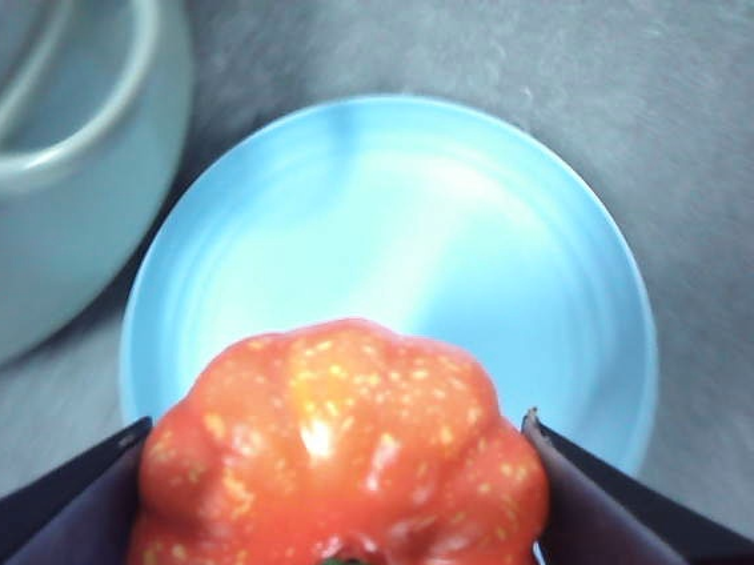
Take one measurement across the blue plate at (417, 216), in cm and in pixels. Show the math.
Real size ~ 19.5 cm
Opposite edges: (150, 246), (646, 296)
Size in the image = sqrt((646 - 150)**2 + (296 - 246)**2) = 499 px
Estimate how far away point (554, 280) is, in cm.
24.9
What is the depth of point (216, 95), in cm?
28.8
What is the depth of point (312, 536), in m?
0.095
